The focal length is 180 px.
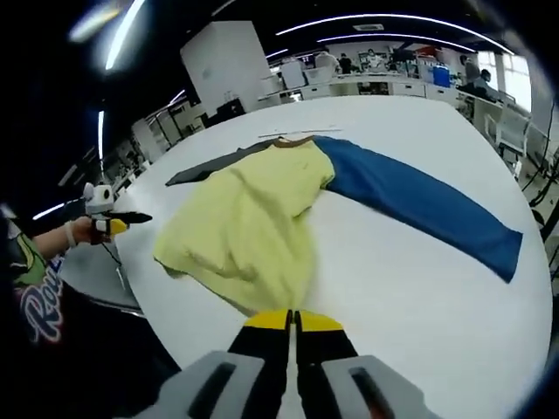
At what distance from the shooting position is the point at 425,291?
124 mm

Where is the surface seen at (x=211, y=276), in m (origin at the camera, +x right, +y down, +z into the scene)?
(-0.099, 0.067, 0.210)

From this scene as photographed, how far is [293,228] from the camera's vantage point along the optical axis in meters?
0.216

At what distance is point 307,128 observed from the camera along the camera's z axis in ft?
1.610

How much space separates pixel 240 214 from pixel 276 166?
0.129 meters

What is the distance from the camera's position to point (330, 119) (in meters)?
0.519

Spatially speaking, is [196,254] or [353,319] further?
[196,254]

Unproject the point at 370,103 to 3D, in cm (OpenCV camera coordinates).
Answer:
(33.6, -50.0, 59.8)

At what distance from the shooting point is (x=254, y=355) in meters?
0.060

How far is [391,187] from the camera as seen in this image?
220 mm

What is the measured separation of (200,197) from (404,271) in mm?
389

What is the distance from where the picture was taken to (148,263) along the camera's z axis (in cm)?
27.6

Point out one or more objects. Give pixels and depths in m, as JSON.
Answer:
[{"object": "yellow hem", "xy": [262, 292], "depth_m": 0.173}]

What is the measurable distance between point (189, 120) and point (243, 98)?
3535 millimetres

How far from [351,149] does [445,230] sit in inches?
9.12

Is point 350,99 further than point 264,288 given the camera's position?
Yes

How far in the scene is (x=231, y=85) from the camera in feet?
7.057

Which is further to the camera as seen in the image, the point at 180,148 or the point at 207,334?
the point at 180,148
